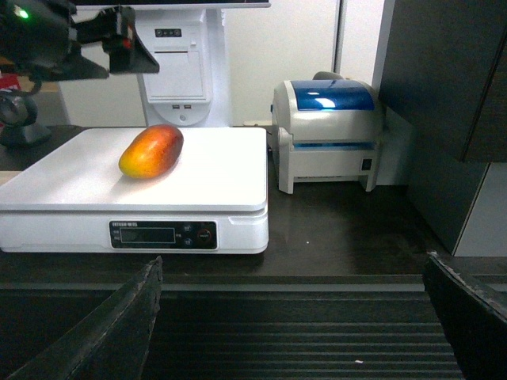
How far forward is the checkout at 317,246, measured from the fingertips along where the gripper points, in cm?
28.1 cm

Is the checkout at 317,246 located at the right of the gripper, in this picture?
Yes

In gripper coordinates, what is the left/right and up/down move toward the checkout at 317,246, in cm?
Right: 6.6 cm / down: 21.6 cm

